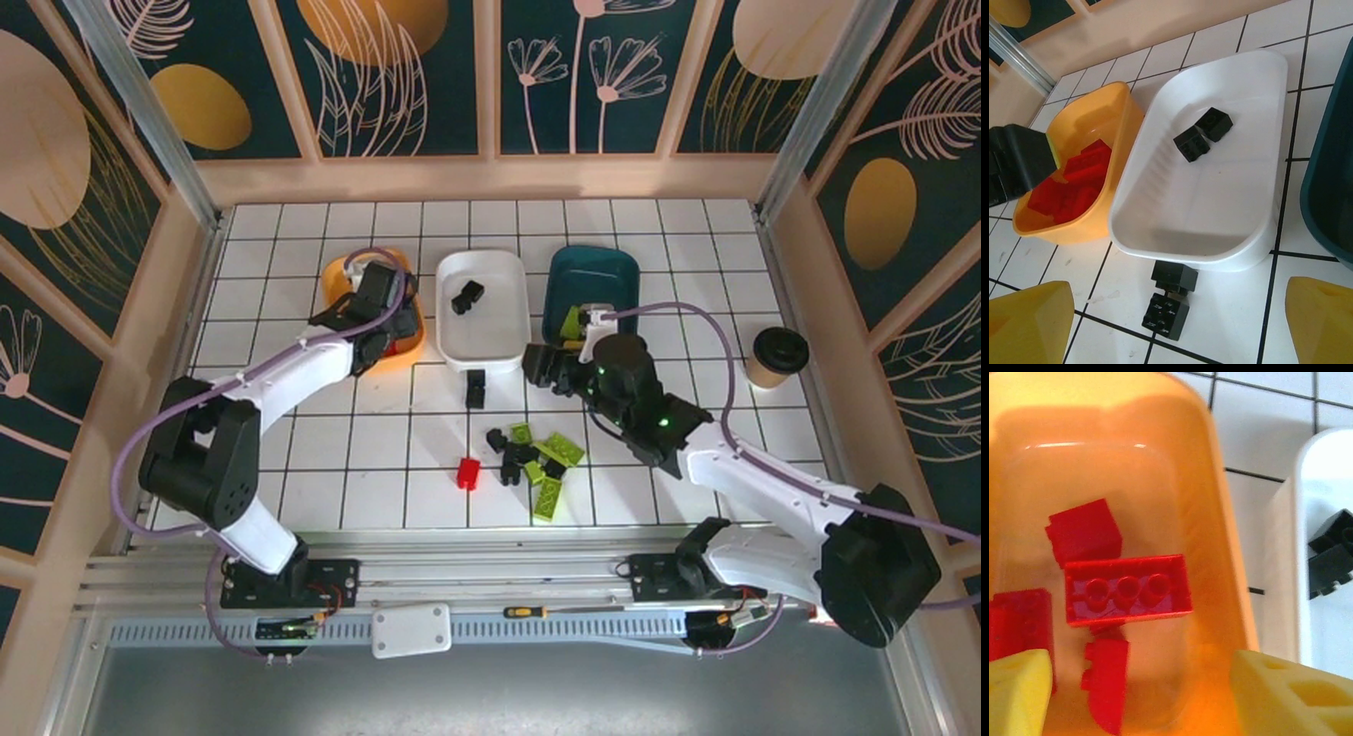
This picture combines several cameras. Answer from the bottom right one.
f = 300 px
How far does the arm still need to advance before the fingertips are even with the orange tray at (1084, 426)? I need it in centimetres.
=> 17.9
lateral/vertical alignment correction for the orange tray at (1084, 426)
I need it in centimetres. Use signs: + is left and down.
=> [4.2, -5.9]
